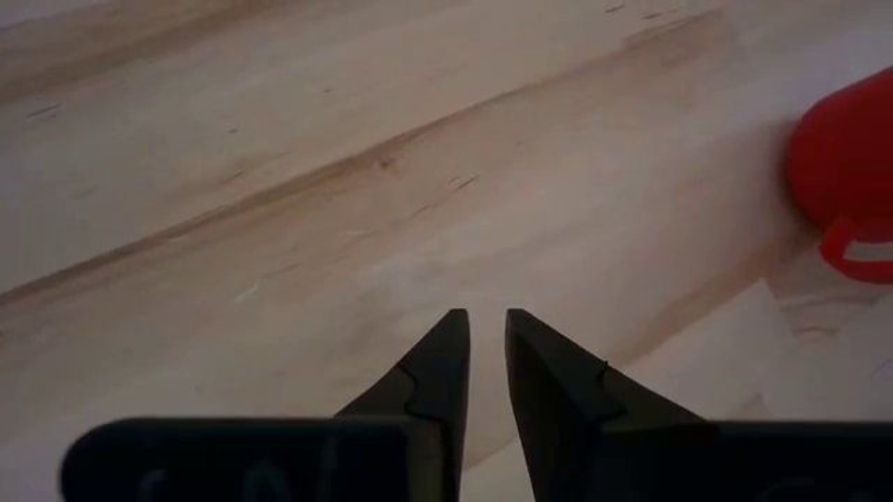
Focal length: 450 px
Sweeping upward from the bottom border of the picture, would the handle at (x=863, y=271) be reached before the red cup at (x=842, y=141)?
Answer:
yes
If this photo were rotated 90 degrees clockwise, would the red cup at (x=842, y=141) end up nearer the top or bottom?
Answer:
bottom
